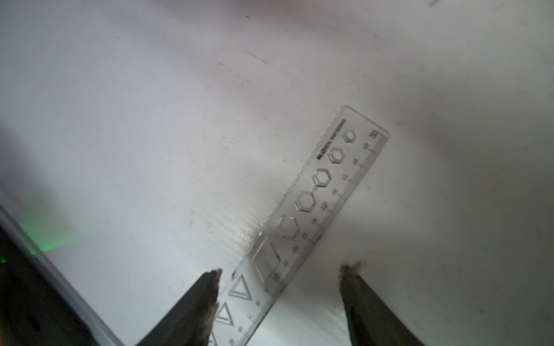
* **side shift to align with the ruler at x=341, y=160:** Right 36 millimetres
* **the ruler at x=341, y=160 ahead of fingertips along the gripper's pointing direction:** 41 millimetres
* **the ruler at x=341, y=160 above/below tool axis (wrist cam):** Up 43 millimetres
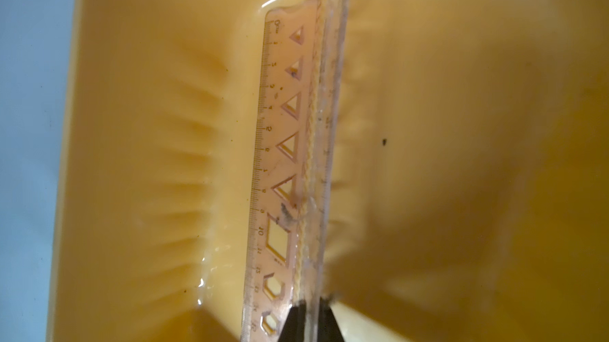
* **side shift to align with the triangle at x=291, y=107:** Left 8 millimetres
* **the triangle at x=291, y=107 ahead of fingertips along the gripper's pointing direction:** 49 millimetres
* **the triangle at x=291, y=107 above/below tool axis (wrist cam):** Up 71 millimetres
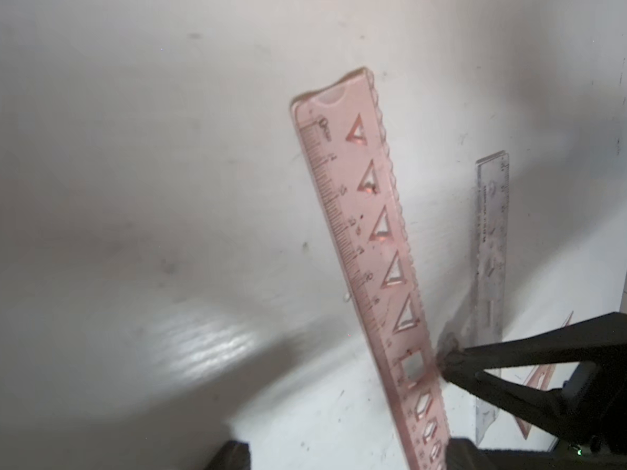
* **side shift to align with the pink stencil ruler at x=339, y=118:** Left 3 millimetres
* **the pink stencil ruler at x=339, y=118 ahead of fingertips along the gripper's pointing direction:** 43 millimetres
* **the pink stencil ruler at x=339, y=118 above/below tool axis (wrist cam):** Up 75 millimetres
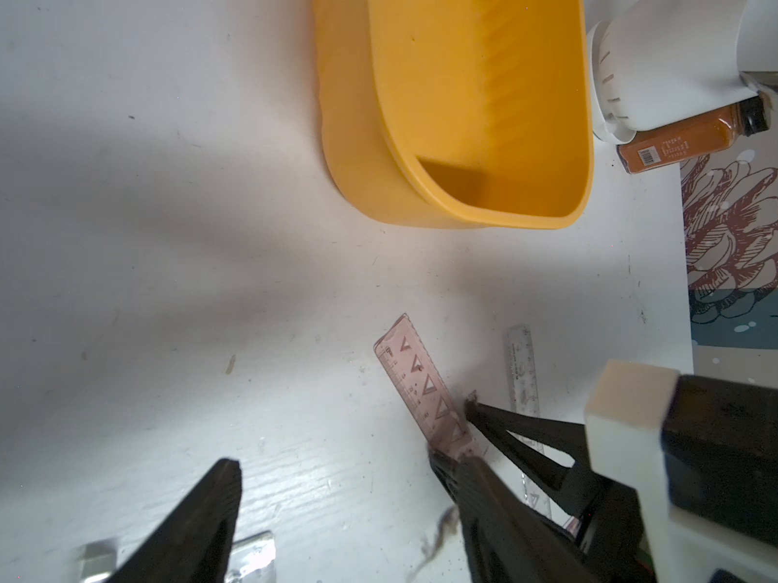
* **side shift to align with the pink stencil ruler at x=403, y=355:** Right 31 millimetres
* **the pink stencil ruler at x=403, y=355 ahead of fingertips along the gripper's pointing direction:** 95 millimetres
